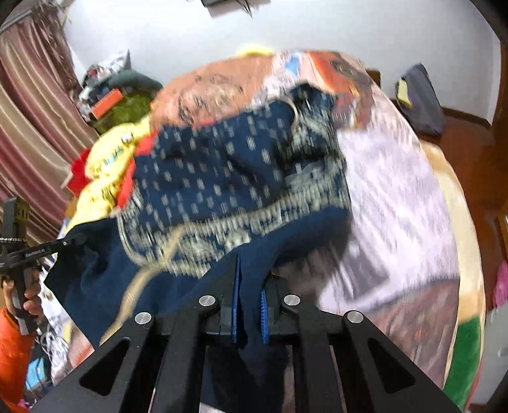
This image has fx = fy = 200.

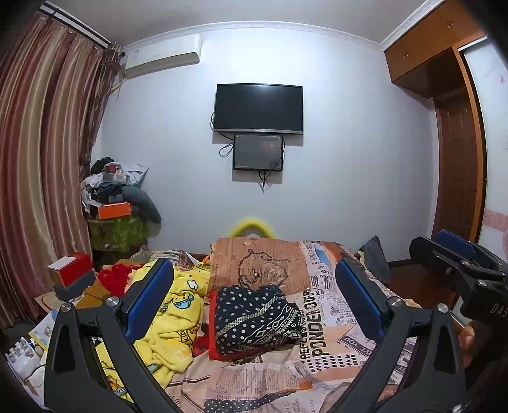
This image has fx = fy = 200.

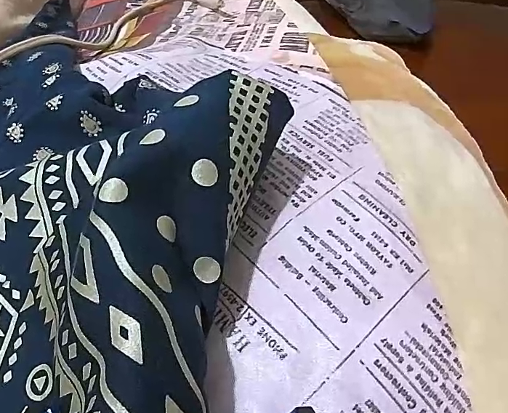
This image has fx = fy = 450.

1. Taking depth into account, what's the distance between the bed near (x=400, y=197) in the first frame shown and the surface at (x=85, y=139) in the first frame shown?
Approx. 201.6 centimeters
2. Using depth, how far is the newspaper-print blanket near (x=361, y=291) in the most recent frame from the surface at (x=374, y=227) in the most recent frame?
Approx. 2.8 centimeters
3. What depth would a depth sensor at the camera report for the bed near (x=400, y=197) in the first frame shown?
Approx. 19.9 centimeters
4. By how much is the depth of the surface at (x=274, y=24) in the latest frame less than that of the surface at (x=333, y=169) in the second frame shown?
127.3 centimeters
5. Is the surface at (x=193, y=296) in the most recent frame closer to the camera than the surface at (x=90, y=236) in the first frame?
Yes
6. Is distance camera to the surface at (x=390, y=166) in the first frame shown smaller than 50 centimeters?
Yes
